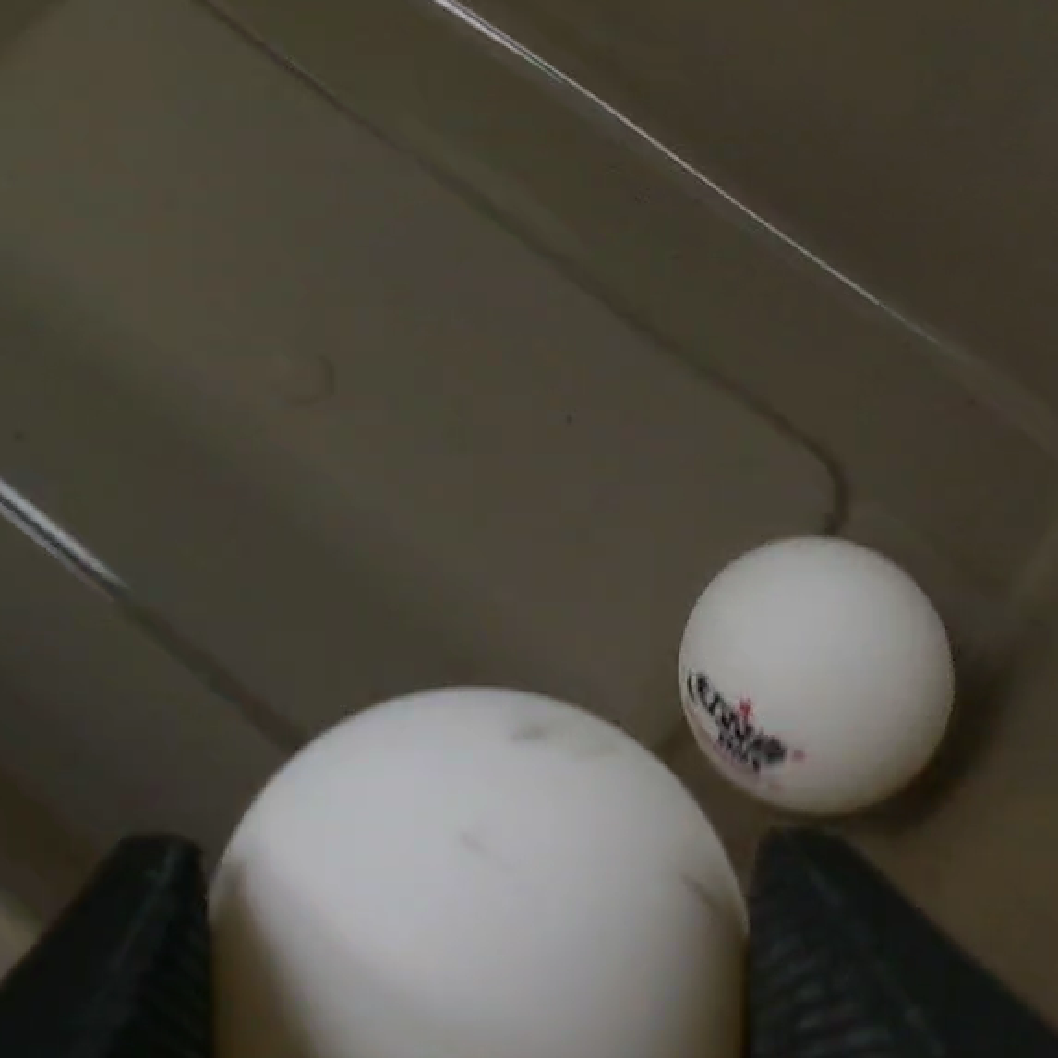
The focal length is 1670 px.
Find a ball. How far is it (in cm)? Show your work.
Pixel: (479, 907)
Edges: (213, 925), (745, 925)
Size in pixels = 745 - 213 = 532 px
Physical size ≈ 3.6 cm
Depth = focal length × physical size / size in pixels = 1670 × 3.6 / 532 = 11.3 cm
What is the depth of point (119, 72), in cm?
31.0
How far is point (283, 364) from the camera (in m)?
0.288
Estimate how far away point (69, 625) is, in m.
0.264
